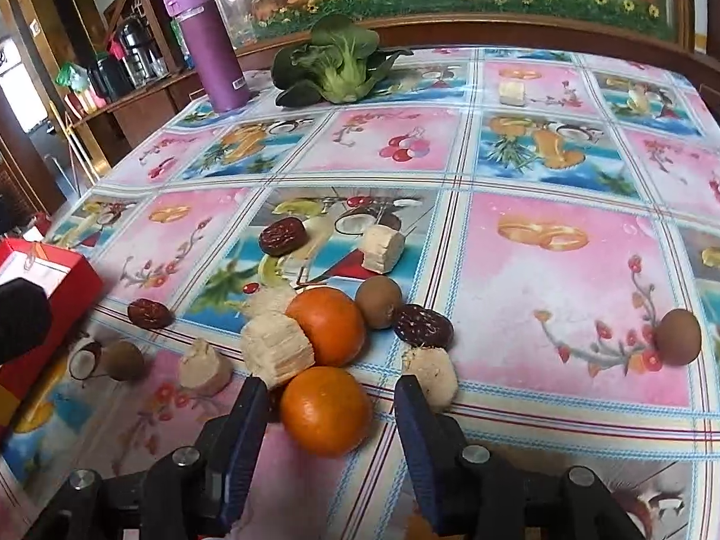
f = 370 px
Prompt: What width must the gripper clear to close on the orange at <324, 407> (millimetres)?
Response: about 30 millimetres

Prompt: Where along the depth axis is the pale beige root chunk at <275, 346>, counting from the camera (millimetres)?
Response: about 129 millimetres

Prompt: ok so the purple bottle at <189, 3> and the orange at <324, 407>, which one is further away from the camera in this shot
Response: the purple bottle

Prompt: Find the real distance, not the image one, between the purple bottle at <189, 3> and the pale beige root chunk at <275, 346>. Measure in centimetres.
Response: about 50.5 centimetres

